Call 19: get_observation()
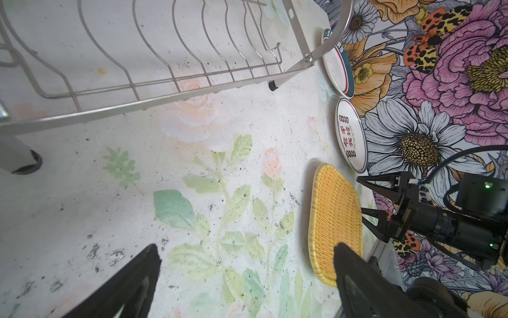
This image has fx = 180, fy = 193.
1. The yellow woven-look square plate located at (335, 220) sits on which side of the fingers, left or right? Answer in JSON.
{"result": "right"}
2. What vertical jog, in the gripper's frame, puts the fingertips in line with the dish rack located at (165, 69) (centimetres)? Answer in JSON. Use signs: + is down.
{"down_cm": -7.7}
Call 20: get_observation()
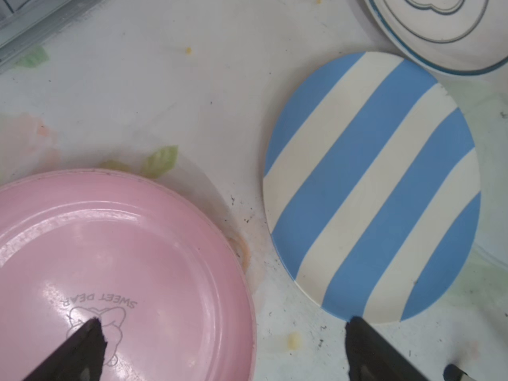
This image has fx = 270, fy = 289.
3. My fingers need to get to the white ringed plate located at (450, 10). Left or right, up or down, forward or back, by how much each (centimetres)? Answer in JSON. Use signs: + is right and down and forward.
{"right_cm": 20.0, "down_cm": -11.0, "forward_cm": 21.8}
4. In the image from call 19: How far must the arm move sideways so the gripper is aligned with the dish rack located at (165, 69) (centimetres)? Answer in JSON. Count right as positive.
{"right_cm": -9.3}
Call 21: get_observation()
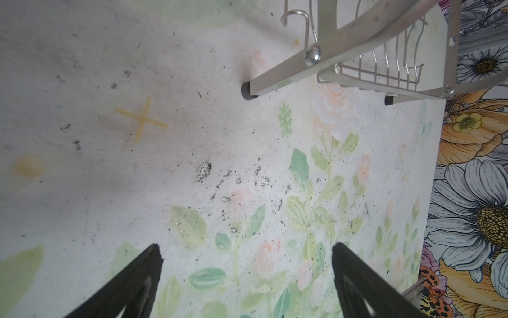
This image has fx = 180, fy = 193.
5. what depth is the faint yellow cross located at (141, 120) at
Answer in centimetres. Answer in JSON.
{"result_cm": 12.9}
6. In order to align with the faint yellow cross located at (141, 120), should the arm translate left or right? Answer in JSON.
{"result": "left"}
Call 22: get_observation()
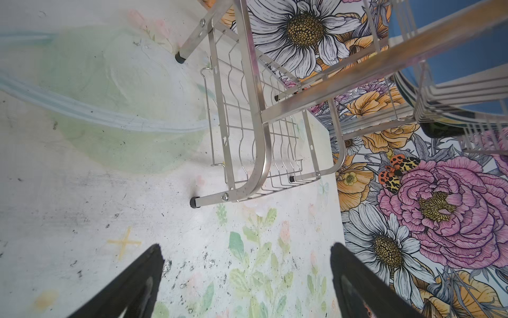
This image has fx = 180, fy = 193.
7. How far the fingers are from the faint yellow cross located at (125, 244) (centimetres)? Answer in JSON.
{"result_cm": 17.5}
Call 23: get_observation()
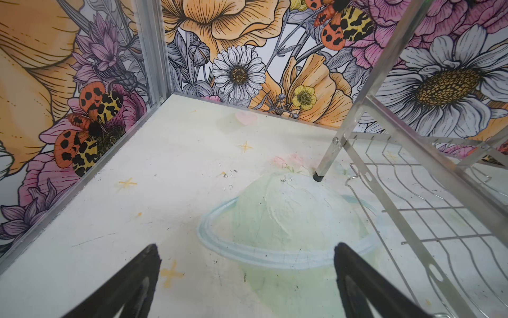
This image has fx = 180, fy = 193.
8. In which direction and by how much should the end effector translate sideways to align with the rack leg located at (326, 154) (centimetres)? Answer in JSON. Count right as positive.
{"right_cm": 12.2}
